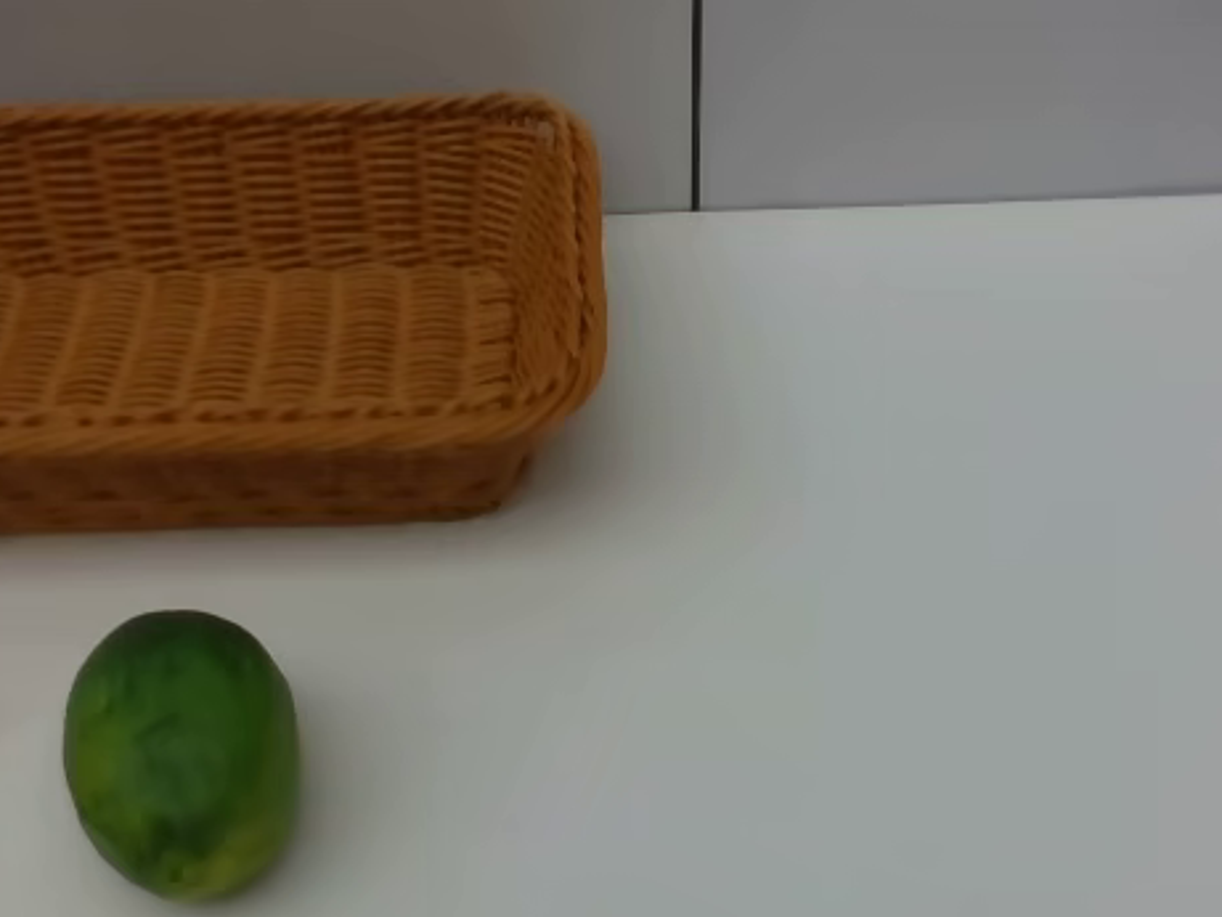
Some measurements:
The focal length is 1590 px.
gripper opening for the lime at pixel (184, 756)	60mm
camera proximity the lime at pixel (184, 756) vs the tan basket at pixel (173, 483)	the lime
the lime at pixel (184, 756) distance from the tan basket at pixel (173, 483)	134mm
